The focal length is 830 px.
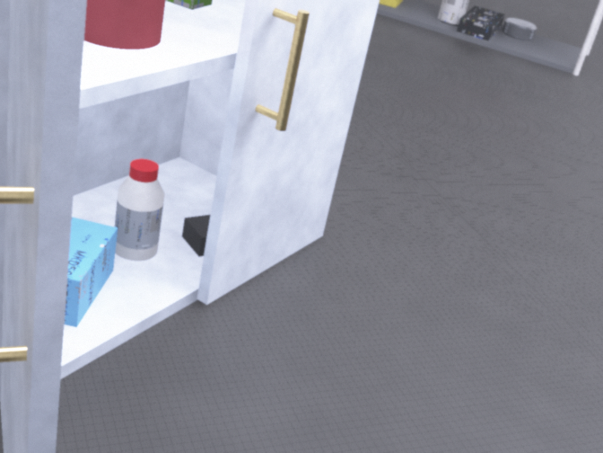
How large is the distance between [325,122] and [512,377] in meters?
0.346

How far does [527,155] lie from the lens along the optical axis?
4.809 ft

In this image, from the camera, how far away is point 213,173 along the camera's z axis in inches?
44.23

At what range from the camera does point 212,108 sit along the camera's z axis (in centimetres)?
108.8

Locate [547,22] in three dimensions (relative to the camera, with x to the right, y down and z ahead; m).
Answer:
(0.735, -0.606, 2.458)

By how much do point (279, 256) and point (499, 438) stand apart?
0.332 meters

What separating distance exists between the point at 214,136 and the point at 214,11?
263mm

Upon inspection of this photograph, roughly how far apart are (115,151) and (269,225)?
0.241 metres

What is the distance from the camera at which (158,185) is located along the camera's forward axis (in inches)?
34.76

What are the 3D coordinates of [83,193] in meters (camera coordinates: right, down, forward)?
(-0.267, -0.040, 1.009)

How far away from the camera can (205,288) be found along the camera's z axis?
875 mm

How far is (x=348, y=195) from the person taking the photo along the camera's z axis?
1184mm

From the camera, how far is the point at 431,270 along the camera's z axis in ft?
3.427

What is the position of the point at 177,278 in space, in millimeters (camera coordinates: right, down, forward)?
(-134, 56, 891)

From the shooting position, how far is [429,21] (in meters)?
2.137

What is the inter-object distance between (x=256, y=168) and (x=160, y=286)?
0.531ft

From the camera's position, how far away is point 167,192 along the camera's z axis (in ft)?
3.454
